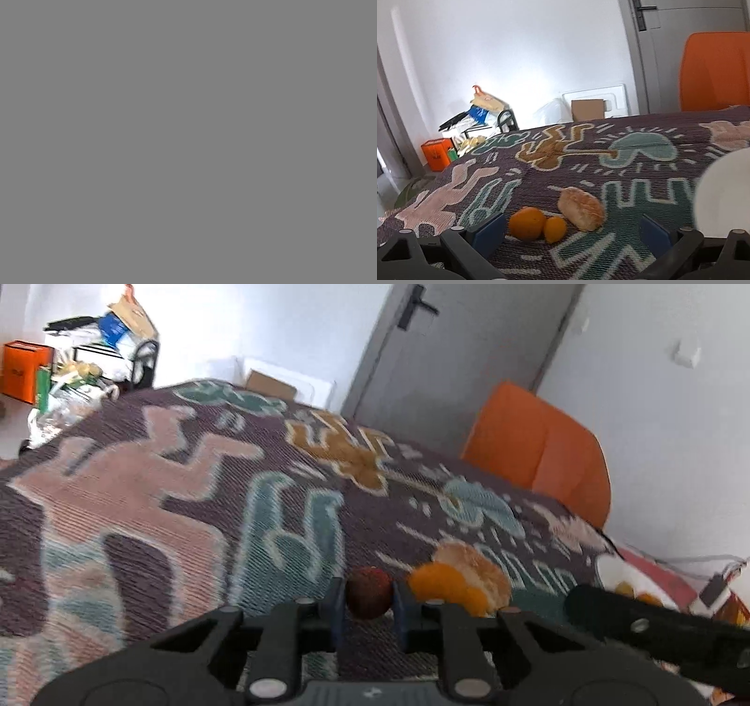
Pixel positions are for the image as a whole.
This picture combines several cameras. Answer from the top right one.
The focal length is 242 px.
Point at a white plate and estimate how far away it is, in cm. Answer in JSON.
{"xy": [726, 176], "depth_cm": 20.8}
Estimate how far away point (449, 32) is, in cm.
173.3
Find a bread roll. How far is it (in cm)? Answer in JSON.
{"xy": [581, 208], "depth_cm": 25.3}
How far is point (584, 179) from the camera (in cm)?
32.1
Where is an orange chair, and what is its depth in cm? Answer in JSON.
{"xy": [745, 76], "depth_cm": 55.7}
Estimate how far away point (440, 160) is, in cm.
228.5
